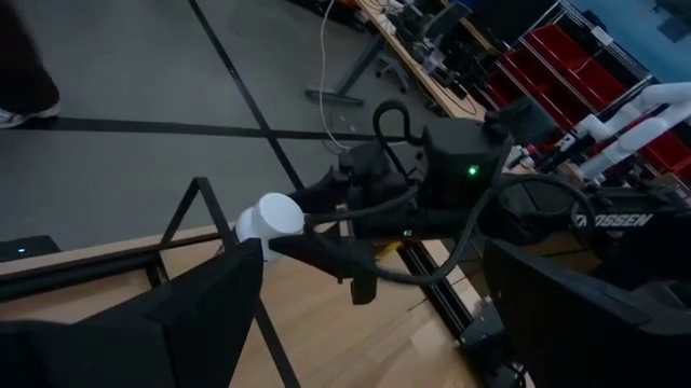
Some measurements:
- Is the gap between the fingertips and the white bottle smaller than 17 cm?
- no
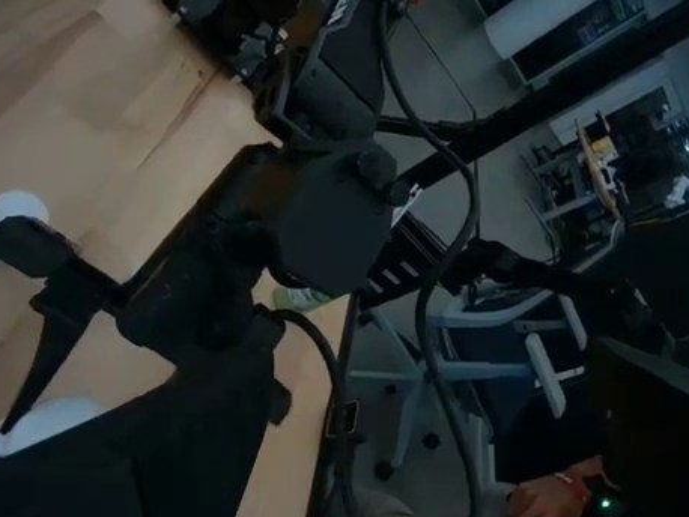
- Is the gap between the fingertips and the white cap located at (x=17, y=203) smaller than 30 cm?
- no
